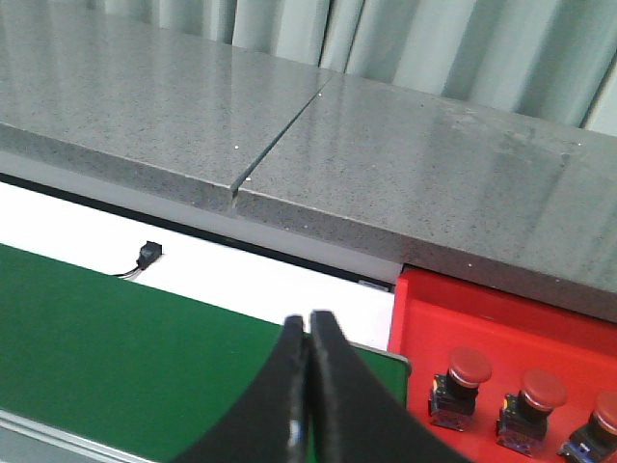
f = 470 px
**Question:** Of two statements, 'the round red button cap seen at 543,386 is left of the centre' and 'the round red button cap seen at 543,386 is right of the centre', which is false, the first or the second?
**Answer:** the first

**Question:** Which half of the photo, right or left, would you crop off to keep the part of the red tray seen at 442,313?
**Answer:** left

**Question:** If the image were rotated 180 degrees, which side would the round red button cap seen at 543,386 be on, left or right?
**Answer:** left

